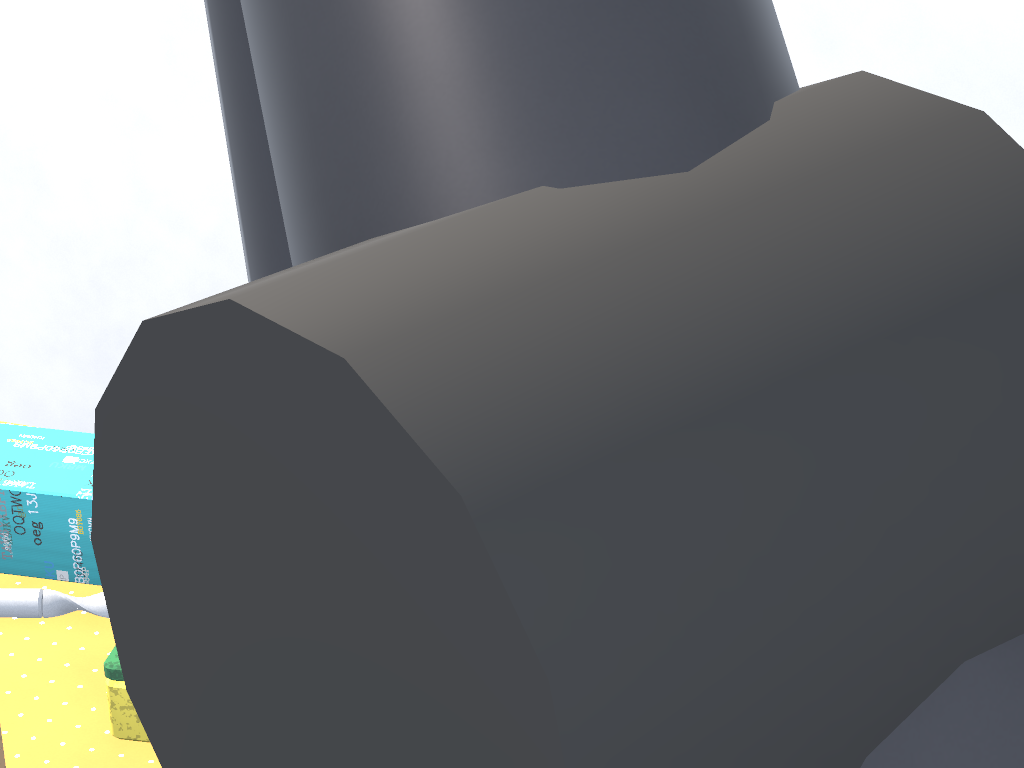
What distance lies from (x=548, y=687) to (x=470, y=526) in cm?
2.0

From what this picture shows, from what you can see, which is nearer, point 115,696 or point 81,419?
point 115,696

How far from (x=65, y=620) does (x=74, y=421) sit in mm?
579

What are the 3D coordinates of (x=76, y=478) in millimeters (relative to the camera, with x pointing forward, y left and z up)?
(1031, 157, -34)

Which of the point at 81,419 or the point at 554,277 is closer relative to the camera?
the point at 554,277

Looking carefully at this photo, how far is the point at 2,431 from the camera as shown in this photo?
1.065 m

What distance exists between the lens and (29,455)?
1048mm

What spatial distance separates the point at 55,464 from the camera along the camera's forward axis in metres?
1.041

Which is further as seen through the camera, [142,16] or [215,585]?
[142,16]

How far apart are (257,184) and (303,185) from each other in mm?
224

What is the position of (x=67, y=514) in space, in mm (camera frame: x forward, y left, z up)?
(1024, 160, -47)

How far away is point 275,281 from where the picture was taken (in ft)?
1.172

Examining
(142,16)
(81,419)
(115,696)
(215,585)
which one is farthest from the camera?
(81,419)

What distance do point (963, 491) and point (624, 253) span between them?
53 mm

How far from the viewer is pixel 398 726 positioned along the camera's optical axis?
1.156ft

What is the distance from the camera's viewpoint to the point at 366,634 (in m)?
0.351

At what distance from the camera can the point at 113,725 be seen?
0.943 m

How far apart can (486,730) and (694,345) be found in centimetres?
5.4

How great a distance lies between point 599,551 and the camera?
1.089 feet

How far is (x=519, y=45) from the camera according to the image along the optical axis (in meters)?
0.391

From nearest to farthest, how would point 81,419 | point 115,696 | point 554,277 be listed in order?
point 554,277
point 115,696
point 81,419

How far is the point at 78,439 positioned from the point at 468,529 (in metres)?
0.748

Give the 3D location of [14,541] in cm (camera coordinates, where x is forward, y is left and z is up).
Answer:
(103.6, 18.1, -5.7)
